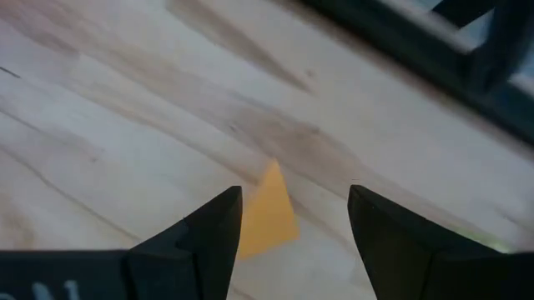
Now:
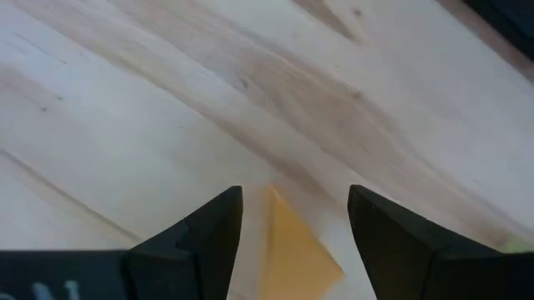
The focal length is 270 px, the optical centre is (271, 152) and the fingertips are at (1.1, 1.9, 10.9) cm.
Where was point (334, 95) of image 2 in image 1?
[298, 131]
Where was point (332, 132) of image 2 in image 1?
[300, 158]
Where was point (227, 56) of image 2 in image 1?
[219, 111]
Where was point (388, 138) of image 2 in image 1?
[342, 159]
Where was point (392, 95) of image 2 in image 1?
[341, 128]
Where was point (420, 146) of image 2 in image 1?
[368, 163]
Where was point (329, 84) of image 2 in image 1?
[294, 124]
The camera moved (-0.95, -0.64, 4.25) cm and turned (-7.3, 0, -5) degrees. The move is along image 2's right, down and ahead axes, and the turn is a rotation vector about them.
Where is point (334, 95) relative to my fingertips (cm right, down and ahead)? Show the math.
Same point in image 1: (298, 131)
Lens distortion: small
With the camera's turn undone = (298, 131) rotated by (7.3, 0, 5) degrees = (302, 98)
Shift in x = 302 - 334 = -32 px
Pixels from centre = 302 - 271 = 31 px
Depth = (focal length * move right - pixels from centre * move ahead) / shift = (270 * (-0.95) - 31 * 4.25) / (-32) = (-256.5 - 131.75) / (-32) = -388.25 / (-32) = 12.1 cm
Right of the camera = (x - centre x) * depth / focal length = (334 - 271) * 12.1 / 270 = 2.8 cm
Down from the camera = (y - centre y) * depth / focal length = (95 - 152) * 12.1 / 270 = -2.6 cm
From the fingertips = (right, down, depth) - fingertips = (2.8, -2.6, 12.1) - (1.1, 1.9, 10.9) = (1.7, -4.5, 1.2) cm
Between the fingers? no
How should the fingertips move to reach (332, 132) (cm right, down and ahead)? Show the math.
Same point in image 1: (300, 158)
Lens distortion: small
With the camera's turn undone = (300, 158) rotated by (7.3, 0, 5) degrees = (301, 126)
Shift in x = 301 - 332 = -31 px
Pixels from centre = 301 - 271 = 30 px
Depth = (focal length * move right - pixels from centre * move ahead) / shift = (270 * (-0.95) - 30 * 4.25) / (-31) = (-256.5 - 127.5) / (-31) = -384 / (-31) = 12.4 cm
Right of the camera = (x - centre x) * depth / focal length = (332 - 271) * 12.4 / 270 = 2.8 cm
Down from the camera = (y - centre y) * depth / focal length = (132 - 152) * 12.4 / 270 = -0.9 cm
From the fingertips = (right, down, depth) - fingertips = (2.8, -0.9, 12.4) - (1.1, 1.9, 10.9) = (1.7, -2.8, 1.5) cm
Between the fingers? no
